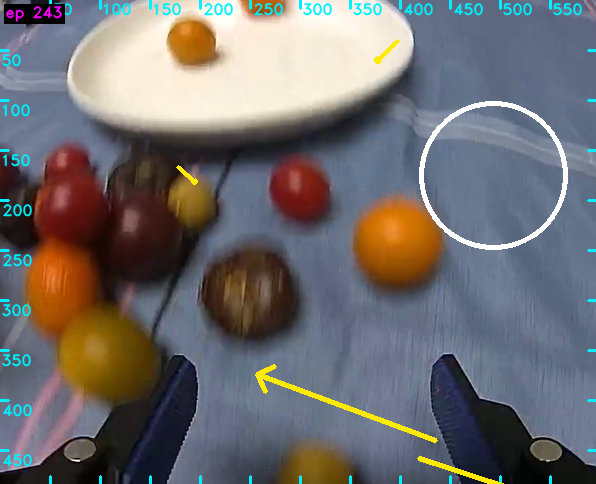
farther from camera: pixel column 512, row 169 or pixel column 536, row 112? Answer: pixel column 536, row 112
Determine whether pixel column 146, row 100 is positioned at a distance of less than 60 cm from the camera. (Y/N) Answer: Y
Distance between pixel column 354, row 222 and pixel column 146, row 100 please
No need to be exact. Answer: about 18 cm
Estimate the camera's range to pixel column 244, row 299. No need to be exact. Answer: about 17 cm
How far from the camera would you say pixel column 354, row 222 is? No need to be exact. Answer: about 22 cm
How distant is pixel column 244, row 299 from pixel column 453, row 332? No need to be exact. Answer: about 9 cm
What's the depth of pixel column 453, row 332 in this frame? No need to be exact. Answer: about 18 cm
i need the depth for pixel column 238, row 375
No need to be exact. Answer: about 17 cm
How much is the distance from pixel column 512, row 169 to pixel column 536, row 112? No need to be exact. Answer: about 8 cm
